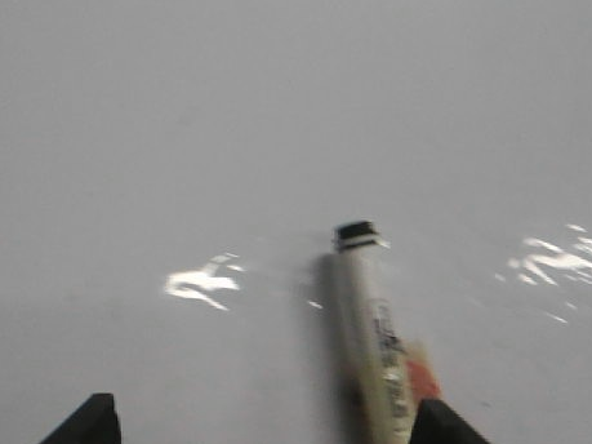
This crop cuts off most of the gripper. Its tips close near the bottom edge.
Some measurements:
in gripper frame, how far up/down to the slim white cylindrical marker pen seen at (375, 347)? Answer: 33 mm down
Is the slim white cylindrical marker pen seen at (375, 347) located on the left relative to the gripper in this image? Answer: no
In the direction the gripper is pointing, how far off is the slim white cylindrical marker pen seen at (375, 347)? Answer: 96 mm
